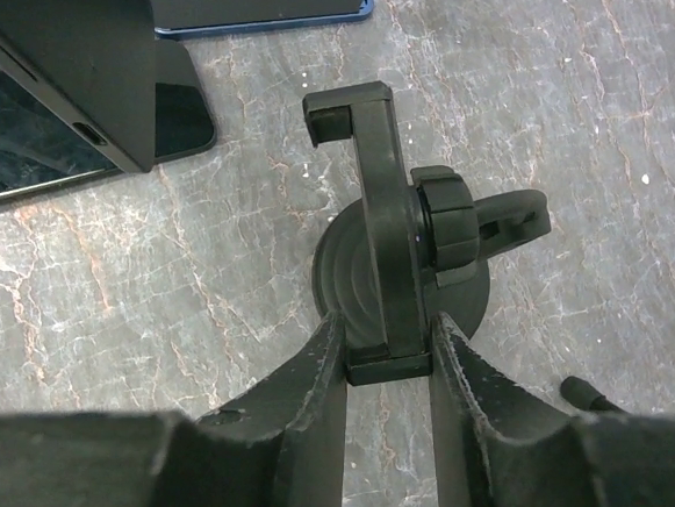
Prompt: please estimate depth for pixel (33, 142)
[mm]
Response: 288

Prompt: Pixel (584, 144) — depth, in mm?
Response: 362

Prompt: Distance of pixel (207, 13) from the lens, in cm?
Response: 32.3

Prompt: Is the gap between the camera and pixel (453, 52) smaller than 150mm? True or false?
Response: False.

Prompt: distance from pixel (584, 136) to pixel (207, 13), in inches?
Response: 10.9

